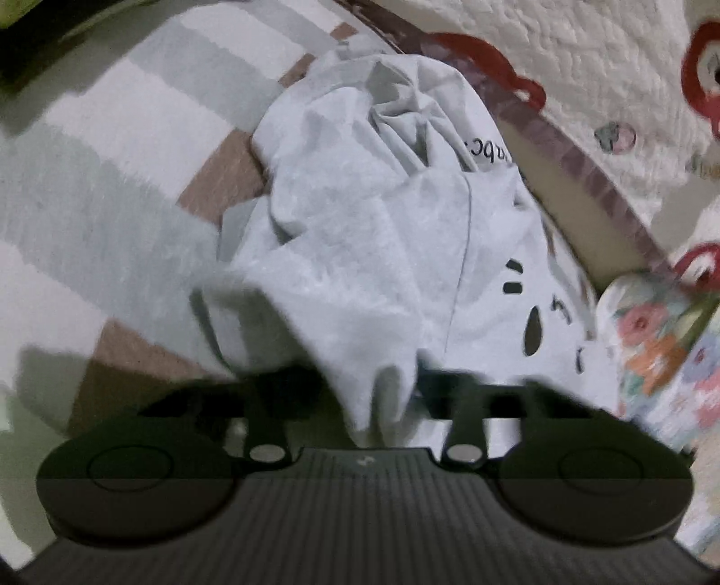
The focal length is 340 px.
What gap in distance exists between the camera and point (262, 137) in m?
0.20

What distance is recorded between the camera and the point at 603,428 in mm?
60

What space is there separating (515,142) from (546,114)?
73mm

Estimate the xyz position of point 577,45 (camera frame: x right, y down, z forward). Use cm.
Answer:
(28.7, -31.3, 29.4)

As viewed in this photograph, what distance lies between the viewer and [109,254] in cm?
13.2

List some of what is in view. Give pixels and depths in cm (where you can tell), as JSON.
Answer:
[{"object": "striped bedsheet", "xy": [113, 189], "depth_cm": 14.0}, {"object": "crumpled white shirt", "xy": [360, 252]}]

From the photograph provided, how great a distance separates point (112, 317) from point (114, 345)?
1.3 cm

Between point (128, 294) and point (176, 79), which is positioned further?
point (176, 79)

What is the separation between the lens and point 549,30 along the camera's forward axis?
29.5cm

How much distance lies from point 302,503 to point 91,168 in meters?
0.19

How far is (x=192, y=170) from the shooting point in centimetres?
17.7

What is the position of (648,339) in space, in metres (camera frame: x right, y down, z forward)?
(0.781, 0.163, 0.659)

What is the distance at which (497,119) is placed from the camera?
433 mm

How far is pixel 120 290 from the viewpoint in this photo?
13.3 cm

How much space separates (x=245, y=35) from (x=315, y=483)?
13.24 inches

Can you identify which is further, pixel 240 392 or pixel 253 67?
pixel 253 67

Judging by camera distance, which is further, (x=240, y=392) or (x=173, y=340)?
(x=173, y=340)

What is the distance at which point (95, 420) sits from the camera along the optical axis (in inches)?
4.17
